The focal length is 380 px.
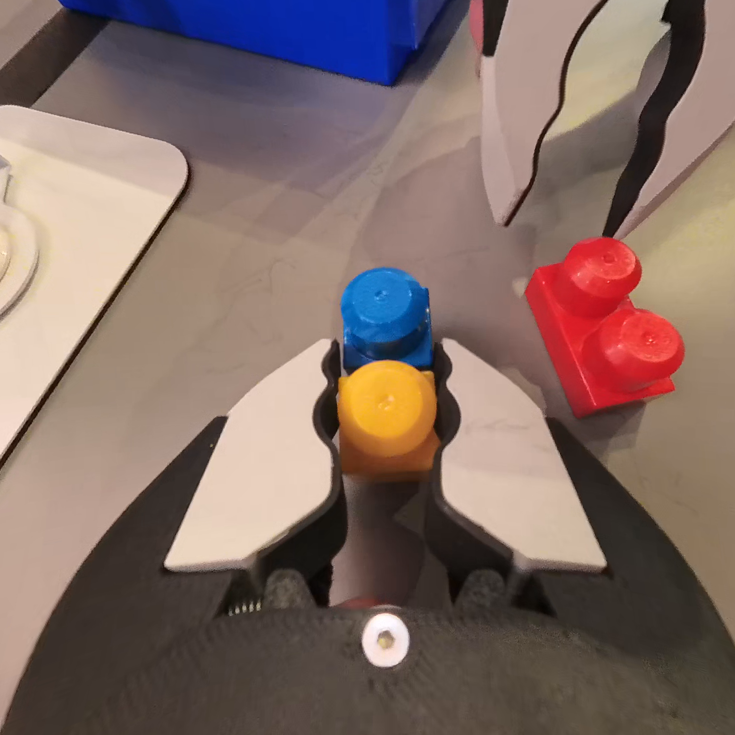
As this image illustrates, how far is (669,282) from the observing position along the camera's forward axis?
0.17 meters

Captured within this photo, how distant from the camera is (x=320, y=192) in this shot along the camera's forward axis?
0.21 m

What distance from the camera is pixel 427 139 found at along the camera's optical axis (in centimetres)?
21.5

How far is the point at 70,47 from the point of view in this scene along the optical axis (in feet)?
0.93

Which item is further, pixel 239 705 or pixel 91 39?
pixel 91 39

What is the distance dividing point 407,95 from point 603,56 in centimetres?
11.9

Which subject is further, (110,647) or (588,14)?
(588,14)

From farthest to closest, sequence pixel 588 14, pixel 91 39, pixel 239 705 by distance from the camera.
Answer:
pixel 91 39, pixel 588 14, pixel 239 705

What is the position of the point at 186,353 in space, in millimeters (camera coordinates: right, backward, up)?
(-84, -185, 6)

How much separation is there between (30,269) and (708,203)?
0.34 m

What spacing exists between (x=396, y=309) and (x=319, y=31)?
0.675 feet

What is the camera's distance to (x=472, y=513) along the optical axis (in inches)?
2.65

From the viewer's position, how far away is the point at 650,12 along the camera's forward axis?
0.758ft

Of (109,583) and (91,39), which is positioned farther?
(91,39)

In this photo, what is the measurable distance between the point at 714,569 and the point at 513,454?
117 millimetres

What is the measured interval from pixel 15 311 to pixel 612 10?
38.6 centimetres

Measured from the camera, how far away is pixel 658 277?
0.17 metres

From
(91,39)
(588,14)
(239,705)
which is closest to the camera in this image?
(239,705)

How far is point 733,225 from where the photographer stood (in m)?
0.17

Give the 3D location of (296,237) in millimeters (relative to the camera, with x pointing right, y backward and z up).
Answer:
(-35, -202, 67)

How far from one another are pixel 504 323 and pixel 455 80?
0.16 meters

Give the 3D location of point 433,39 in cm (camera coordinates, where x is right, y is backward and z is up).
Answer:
(4.4, -24.5, 20.9)

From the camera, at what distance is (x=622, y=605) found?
0.05m
